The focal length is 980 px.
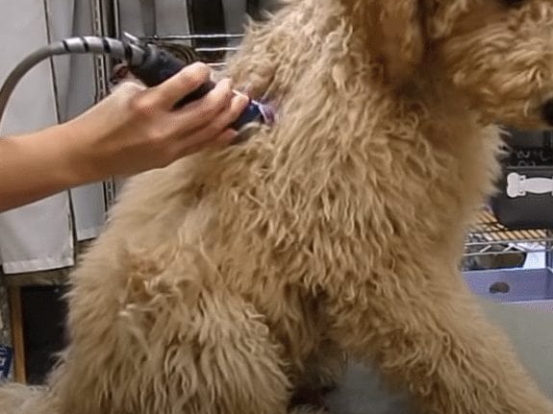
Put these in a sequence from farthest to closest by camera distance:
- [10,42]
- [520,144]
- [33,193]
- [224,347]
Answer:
[520,144] > [10,42] > [224,347] > [33,193]

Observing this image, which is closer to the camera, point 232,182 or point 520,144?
point 232,182

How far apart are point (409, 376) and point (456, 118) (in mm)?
220

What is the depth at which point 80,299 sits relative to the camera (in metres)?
0.87

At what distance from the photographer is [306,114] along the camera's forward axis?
0.81 meters

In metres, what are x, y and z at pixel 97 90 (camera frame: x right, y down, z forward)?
(-0.35, -0.23, 1.90)

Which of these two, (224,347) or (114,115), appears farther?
(224,347)

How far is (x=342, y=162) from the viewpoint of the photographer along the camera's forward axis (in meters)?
0.80

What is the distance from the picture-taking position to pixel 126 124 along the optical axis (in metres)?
0.65

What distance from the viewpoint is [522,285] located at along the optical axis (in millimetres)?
2149

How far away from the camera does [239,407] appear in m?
0.80

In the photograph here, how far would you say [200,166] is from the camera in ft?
2.76

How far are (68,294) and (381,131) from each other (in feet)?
1.07

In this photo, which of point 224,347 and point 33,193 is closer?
point 33,193

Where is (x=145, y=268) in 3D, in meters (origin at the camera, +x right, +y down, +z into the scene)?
(-0.11, 0.05, 0.81)

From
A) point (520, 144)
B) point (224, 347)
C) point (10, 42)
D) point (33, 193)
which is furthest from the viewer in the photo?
point (520, 144)

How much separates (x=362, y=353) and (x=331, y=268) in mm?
83

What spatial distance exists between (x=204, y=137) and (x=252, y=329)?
18 centimetres

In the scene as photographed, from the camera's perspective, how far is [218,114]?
0.71 metres

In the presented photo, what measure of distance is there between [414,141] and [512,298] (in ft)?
4.51

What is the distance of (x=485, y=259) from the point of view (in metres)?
2.35

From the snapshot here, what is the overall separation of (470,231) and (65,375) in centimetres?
41

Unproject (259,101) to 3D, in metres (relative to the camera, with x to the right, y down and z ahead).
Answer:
(-0.01, -0.09, 0.84)
